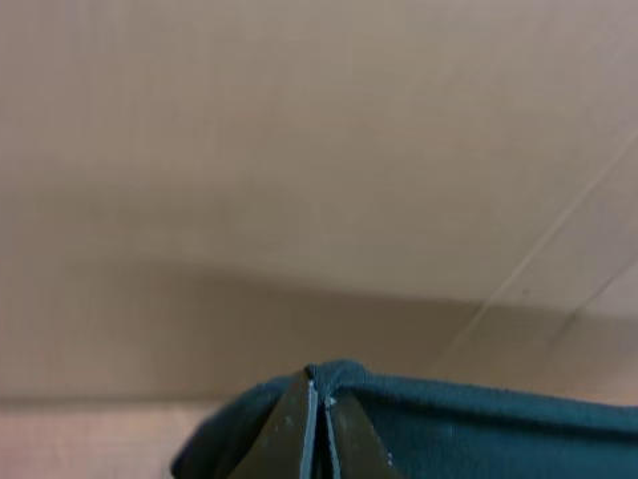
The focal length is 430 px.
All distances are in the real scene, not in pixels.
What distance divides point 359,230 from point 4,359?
14.91 inches

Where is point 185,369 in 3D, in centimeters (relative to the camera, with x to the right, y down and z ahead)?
(-15.0, 14.5, 48.3)

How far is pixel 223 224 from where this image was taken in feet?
1.095

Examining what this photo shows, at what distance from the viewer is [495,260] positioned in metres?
0.407

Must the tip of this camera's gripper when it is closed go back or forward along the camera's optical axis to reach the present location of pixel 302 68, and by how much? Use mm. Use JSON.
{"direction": "forward", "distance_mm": 155}

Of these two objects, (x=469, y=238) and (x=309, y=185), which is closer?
(x=309, y=185)

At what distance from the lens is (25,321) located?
1.278ft

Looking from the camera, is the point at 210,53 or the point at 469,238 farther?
the point at 469,238

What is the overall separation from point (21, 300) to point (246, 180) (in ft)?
0.764

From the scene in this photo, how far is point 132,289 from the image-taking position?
375 millimetres

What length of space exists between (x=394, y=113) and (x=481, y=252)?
181mm

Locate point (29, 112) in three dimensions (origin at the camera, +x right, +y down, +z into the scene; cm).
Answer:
(-16.8, -7.4, 25.0)

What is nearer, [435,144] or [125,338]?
[435,144]

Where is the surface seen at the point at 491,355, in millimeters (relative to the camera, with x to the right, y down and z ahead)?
(220, 149, 548)

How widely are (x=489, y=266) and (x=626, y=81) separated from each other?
0.622ft

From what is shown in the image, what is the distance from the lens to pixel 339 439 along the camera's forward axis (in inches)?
2.50

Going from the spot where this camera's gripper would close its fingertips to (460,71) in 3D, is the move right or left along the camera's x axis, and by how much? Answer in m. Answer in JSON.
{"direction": "right", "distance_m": 0.087}

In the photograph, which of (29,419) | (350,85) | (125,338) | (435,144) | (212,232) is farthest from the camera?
(29,419)

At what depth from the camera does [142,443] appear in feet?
1.597

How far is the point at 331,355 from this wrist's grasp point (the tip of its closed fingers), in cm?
41.6

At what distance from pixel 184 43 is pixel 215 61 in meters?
0.019

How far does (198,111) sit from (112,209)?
106 mm

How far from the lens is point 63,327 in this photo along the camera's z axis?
40.3cm

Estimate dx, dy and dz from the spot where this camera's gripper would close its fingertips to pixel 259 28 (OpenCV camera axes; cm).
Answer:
(-3.1, -14.7, 13.6)

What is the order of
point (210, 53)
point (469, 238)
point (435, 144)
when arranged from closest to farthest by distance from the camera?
point (210, 53)
point (435, 144)
point (469, 238)

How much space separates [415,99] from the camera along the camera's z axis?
27.4 cm

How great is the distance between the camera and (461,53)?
0.255 metres
